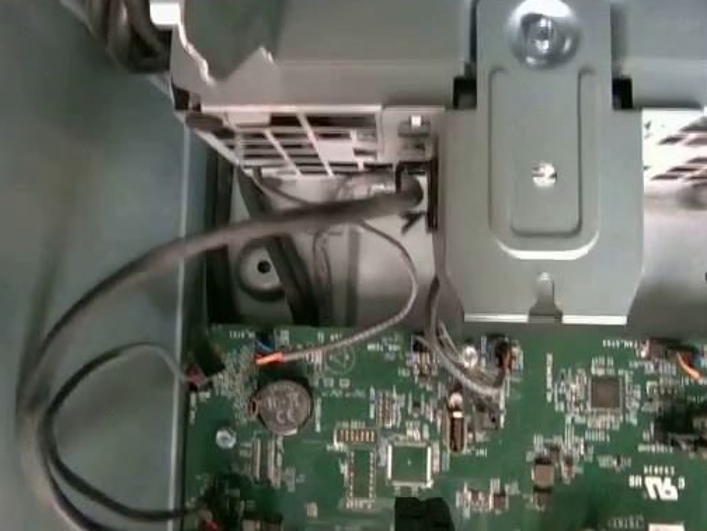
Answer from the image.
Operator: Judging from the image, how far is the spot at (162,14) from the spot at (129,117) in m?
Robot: Approx. 0.095 metres
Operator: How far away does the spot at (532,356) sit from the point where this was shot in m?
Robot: Approx. 0.215 metres
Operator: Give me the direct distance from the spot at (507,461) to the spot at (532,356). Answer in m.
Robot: Approx. 0.041 metres
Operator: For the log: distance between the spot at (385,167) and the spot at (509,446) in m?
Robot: Approx. 0.117 metres
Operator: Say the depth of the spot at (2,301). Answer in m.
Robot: Approx. 0.116 metres
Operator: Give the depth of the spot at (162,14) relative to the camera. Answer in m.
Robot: Approx. 0.087 metres
